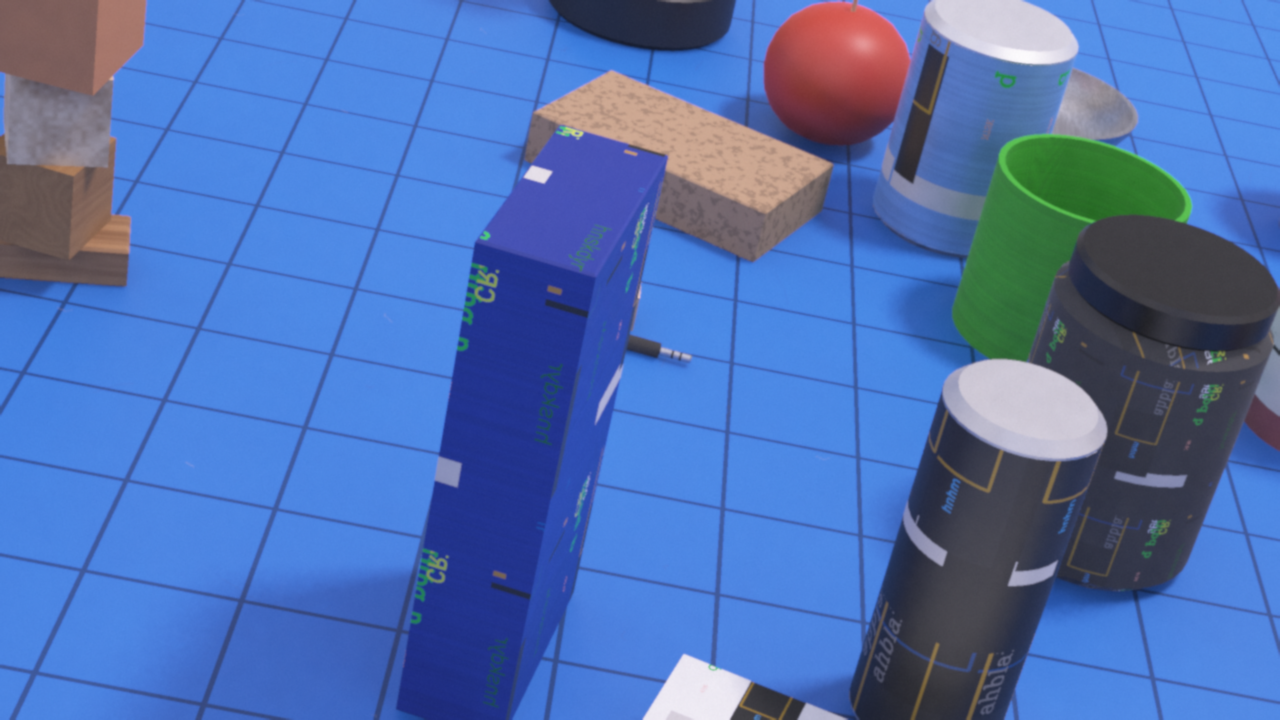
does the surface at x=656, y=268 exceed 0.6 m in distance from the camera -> yes
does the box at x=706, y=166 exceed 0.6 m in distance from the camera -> yes
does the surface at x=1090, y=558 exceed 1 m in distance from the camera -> no
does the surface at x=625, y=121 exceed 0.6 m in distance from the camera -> yes
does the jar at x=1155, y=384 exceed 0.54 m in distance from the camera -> yes
